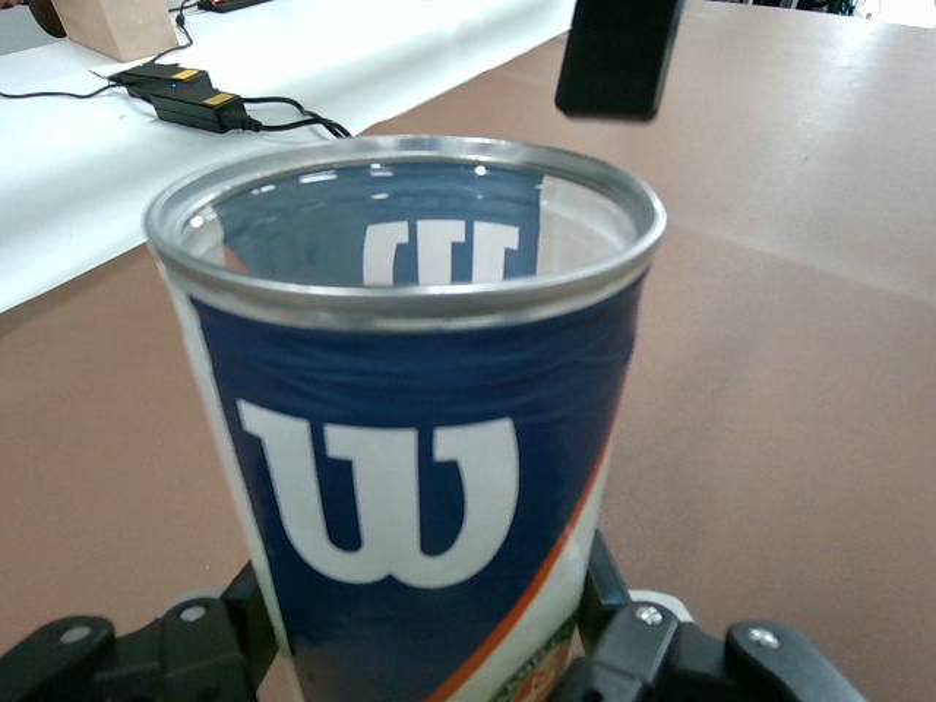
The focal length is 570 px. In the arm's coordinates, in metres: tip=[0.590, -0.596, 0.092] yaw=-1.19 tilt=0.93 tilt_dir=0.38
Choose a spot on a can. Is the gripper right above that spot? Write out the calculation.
Can: pixel (411, 439)
Spot straight below the gripper: (451, 679)
Offset right in the picture ≈ 0.003 m
Offset up in the picture ≈ -0.026 m, ignoring height (the point only appears above the landing spot because of the viewpoint)
Picture right, in the arm's axes = (cos(yaw), sin(yaw)) = (cos(-1.19), sin(-1.19)) = (0.372, -0.928)
Picture up, in the arm's axes = (-sin(yaw), cos(yaw)) = (0.928, 0.372)
Move = offset right * picture right + offset up * picture up = 0.003 * (0.372, -0.928) + (-0.026) * (0.928, 0.372) = (-0.023, -0.012) m
Target = tip + move = (0.590, -0.596) + (-0.023, -0.012) = (0.567, -0.608) m
Length of the move = sqrt((-0.023)^2 + (-0.012)^2) = 0.026 m
Lined up (within 0.02 m)? 0.026 >= 0.02, so no
